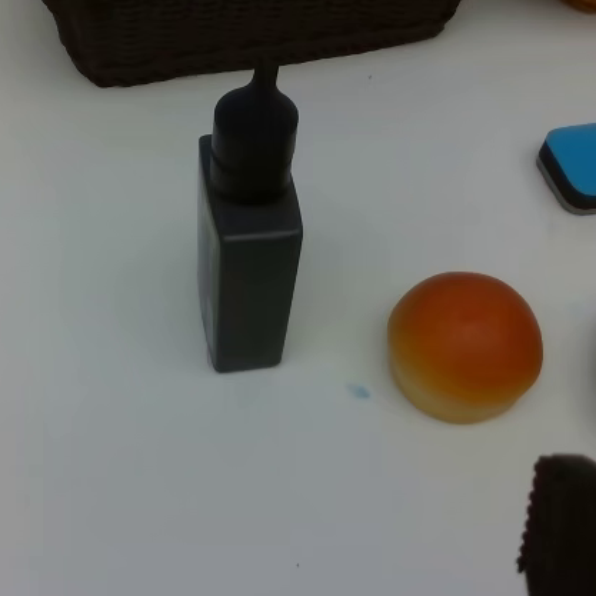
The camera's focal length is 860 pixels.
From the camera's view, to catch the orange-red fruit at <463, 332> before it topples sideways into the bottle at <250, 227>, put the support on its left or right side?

Left

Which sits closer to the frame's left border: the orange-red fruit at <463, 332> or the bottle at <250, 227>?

The bottle

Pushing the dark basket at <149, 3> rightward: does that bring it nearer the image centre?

Yes

